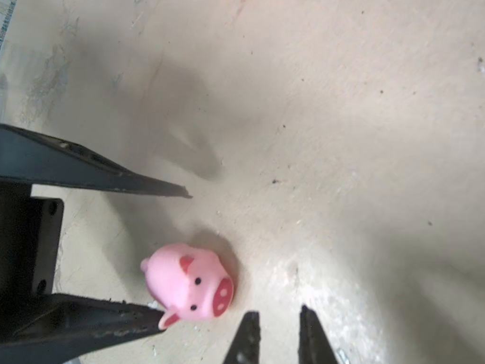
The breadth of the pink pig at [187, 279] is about 39 millimetres.
